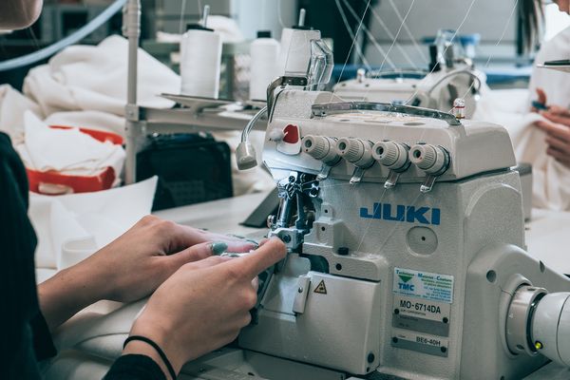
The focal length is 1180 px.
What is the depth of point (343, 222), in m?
1.703
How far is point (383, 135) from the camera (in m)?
1.655
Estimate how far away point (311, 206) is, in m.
1.785
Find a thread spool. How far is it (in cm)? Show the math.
Location: (200, 62)
Opposite edges: (199, 25), (201, 97)
Apparent span = sqrt((201 - 199)^2 + (97 - 25)^2) = 72 px
Physical span: about 15.5 cm
Distance from the camera = focal length * physical span / apparent span = 1180 * 15.5 / 72 = 254.0 cm
